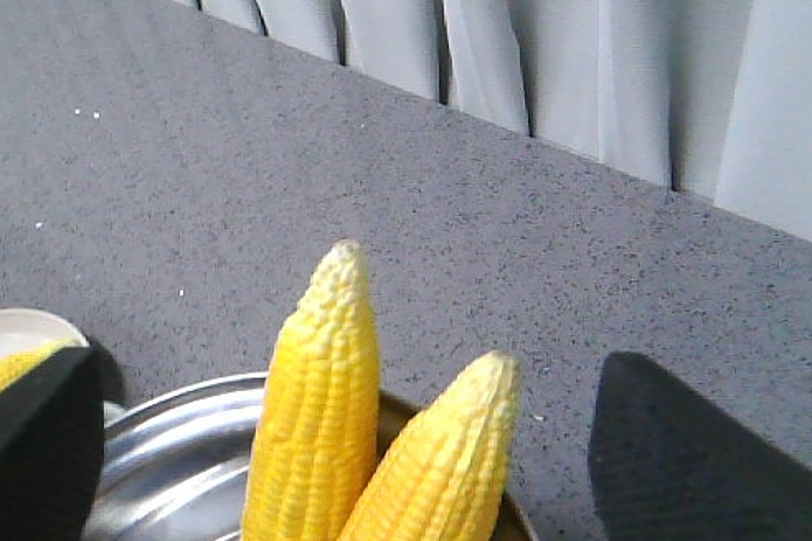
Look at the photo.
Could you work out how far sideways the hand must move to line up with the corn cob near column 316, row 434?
Left: 12 mm.
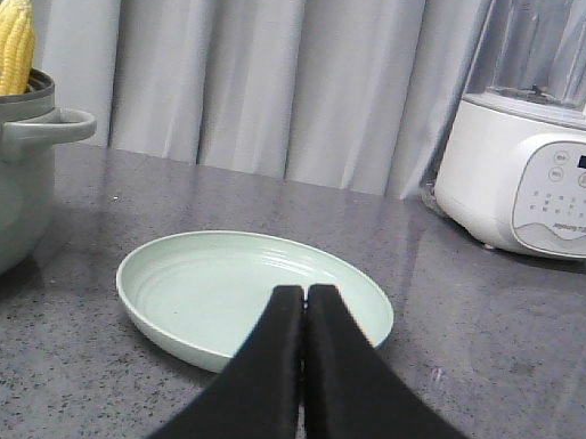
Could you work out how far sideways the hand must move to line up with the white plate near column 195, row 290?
Left: 82 mm.
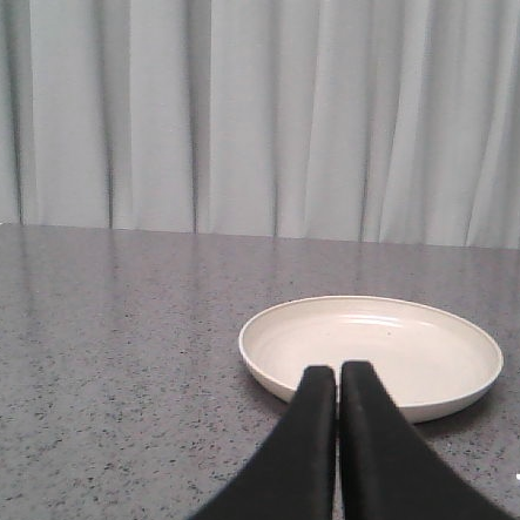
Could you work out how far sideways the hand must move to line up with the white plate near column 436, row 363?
Right: 83 mm.
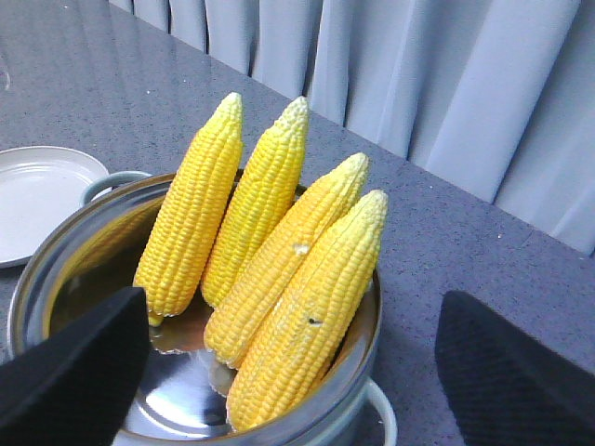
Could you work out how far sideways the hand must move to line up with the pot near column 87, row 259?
Left: 155 mm.
